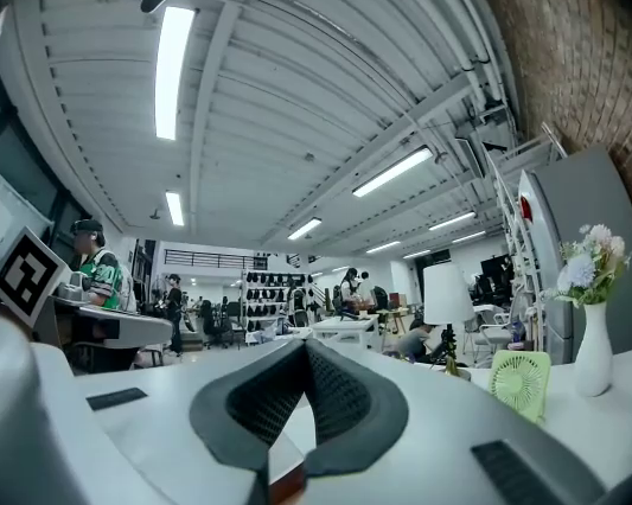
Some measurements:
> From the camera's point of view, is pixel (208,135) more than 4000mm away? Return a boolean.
false
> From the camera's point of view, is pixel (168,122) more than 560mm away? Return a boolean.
true
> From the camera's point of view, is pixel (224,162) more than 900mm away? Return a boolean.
true
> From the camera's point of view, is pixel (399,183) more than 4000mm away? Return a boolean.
false
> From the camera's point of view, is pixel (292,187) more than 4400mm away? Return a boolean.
false
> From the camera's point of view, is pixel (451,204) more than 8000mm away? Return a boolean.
false
